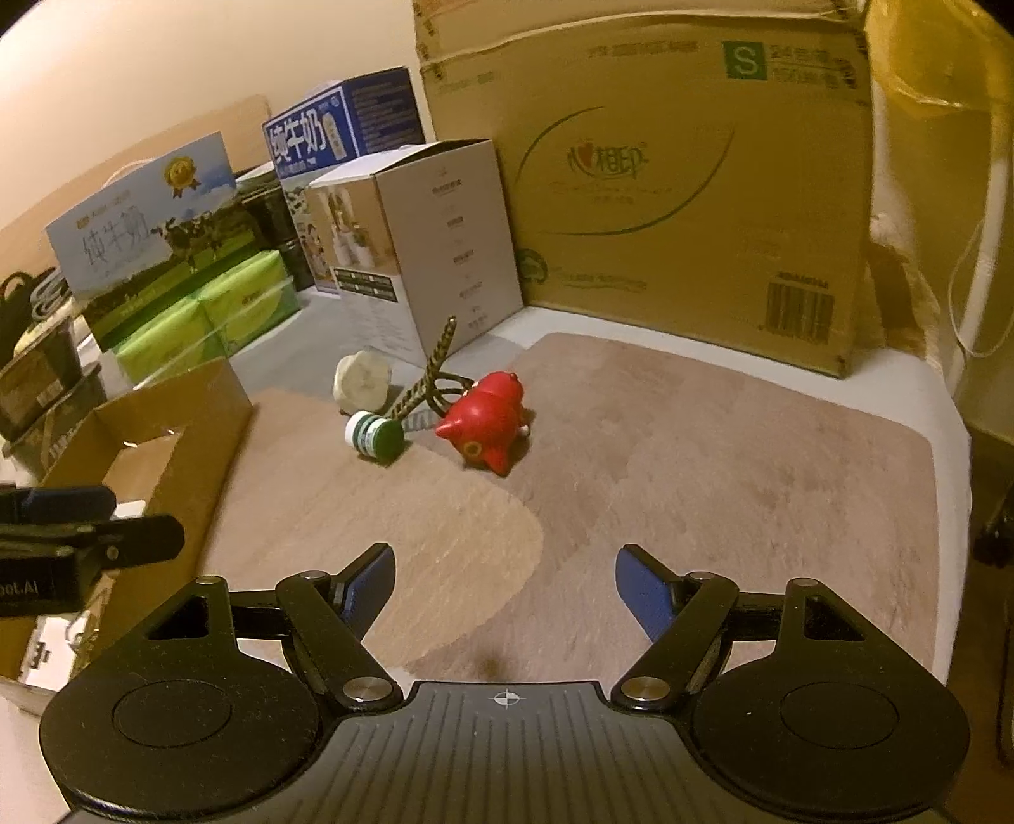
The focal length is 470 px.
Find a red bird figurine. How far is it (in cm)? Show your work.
Location: (483, 421)
Endpoints: (465, 459), (519, 380)
Size in the image = √((519 − 465)² + (459 − 380)²) = 96 px
Actual size ≈ 6.6 cm
Depth = focal length × actual size ÷ size in the image = 470 × 6.6 ÷ 96 = 32.3 cm
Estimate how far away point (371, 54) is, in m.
1.013
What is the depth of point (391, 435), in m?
0.329
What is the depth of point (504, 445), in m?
0.301
